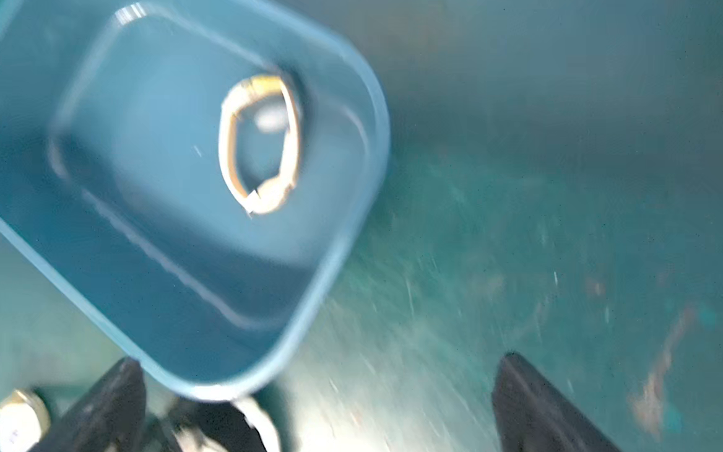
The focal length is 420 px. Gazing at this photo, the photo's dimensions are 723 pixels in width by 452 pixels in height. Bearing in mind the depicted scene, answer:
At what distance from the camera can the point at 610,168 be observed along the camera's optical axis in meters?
0.227

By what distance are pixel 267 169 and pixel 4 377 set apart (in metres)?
0.223

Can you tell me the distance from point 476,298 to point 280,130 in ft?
0.455

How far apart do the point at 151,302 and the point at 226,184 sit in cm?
7.5

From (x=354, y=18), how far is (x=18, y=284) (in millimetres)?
283

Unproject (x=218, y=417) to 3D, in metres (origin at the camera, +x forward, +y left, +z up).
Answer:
(0.221, 0.075, -0.089)

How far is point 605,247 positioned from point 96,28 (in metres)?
0.321

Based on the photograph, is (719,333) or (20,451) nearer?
(719,333)

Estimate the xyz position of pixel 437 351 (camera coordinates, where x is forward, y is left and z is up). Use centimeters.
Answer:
(23.4, -3.7, -5.8)

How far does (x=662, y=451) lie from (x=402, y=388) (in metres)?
0.113

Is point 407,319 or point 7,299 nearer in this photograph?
point 407,319

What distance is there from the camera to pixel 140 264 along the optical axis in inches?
9.43

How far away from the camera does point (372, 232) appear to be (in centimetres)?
23.9

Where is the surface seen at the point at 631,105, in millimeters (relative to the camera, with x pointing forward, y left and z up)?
(227, -136, 59)

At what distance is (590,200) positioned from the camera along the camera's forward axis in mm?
228

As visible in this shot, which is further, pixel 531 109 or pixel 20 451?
pixel 20 451

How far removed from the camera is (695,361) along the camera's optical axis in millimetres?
221

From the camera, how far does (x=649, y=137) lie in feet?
0.740

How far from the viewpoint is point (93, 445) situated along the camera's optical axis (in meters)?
0.080

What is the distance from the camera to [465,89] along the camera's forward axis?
23.6cm

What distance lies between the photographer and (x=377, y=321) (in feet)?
0.782

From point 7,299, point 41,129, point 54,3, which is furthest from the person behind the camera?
point 7,299

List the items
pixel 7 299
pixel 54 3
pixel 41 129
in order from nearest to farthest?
pixel 54 3, pixel 41 129, pixel 7 299
